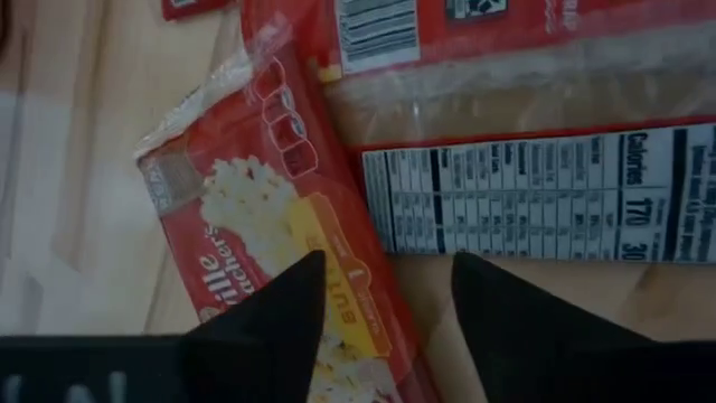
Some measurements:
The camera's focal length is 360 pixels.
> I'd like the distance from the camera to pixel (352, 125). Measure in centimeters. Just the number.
13
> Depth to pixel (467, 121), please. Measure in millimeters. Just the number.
119
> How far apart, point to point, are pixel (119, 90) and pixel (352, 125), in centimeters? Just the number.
16
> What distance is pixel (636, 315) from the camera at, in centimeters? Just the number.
11
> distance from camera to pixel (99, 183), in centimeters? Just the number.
22
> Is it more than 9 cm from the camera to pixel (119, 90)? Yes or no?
Yes
